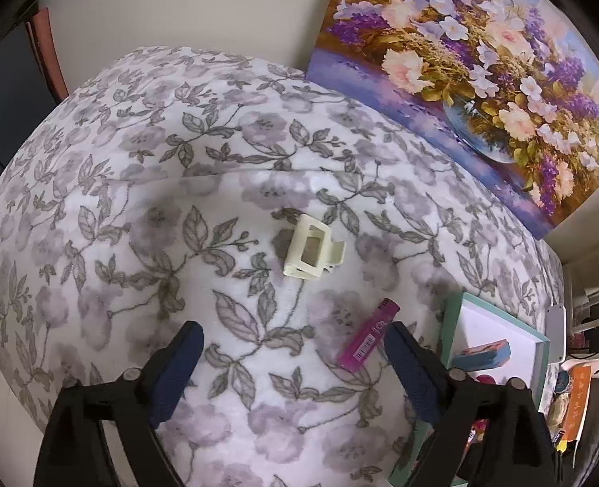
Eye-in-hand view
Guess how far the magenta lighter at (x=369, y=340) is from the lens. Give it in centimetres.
~20.5 cm
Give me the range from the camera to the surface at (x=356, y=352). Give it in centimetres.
~19.8 cm
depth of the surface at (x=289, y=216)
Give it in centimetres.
~25.0 cm
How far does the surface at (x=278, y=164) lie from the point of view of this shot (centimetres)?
~27.5 cm
